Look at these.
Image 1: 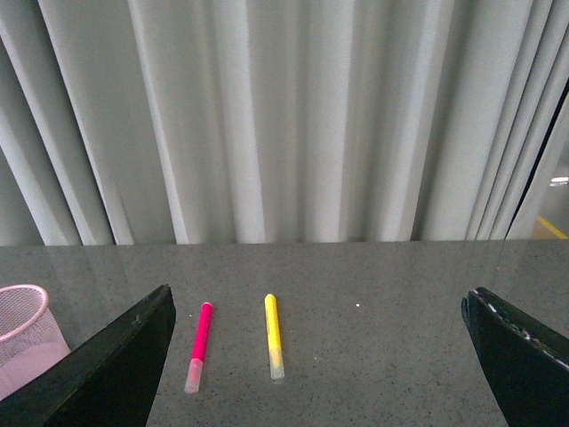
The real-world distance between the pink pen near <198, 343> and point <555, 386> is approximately 0.424 metres.
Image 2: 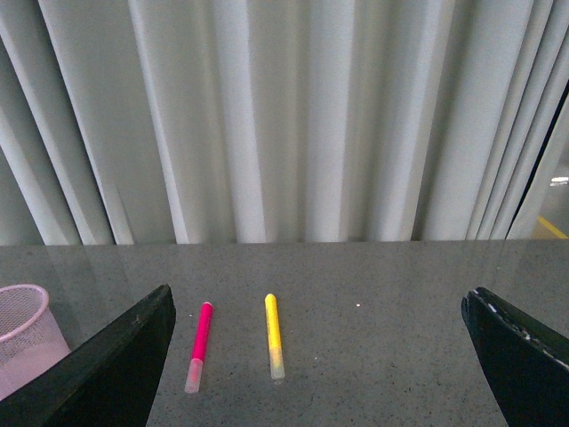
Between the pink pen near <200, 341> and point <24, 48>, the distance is 0.459 metres.
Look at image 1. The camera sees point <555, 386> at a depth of 0.069 metres.
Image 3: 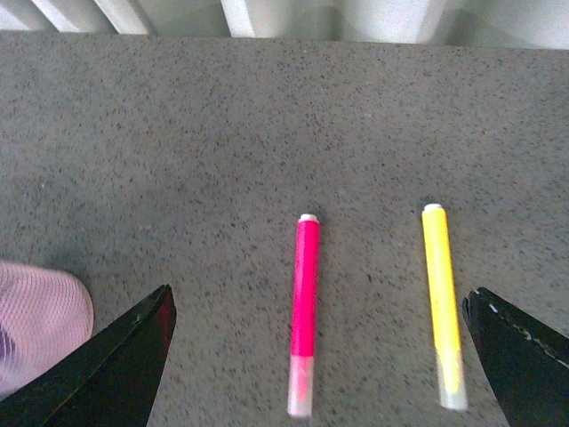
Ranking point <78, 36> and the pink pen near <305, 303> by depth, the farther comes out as point <78, 36>.
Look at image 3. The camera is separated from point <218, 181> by 0.282 metres.
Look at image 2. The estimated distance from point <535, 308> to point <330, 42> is 0.479 metres.
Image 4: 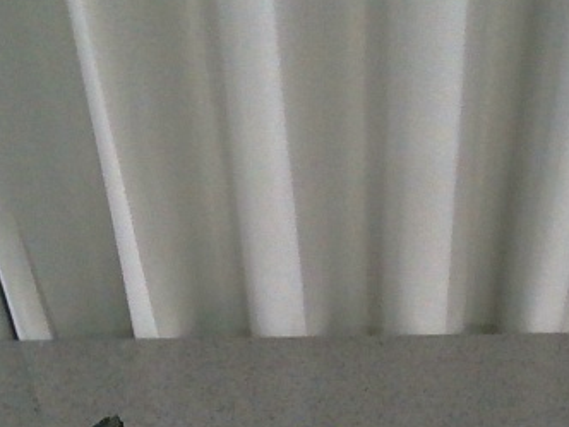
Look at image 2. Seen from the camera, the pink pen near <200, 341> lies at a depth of 0.442 metres.
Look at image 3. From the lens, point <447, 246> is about 0.239 metres away.
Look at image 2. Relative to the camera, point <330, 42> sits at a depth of 0.504 metres.
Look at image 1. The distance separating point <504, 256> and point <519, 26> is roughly 0.359 metres.
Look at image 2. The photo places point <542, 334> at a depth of 0.075 metres.
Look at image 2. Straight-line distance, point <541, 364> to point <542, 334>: 0.006 metres.
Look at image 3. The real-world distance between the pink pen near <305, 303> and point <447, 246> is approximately 0.103 metres.
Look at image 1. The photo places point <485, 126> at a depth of 0.533 metres.
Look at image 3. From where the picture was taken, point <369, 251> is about 0.252 metres away.
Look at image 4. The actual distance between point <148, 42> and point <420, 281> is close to 0.317 metres.
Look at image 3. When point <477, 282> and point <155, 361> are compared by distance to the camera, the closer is point <155, 361>.
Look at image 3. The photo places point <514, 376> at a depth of 0.081 metres.
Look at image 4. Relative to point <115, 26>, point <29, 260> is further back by 0.102 metres.
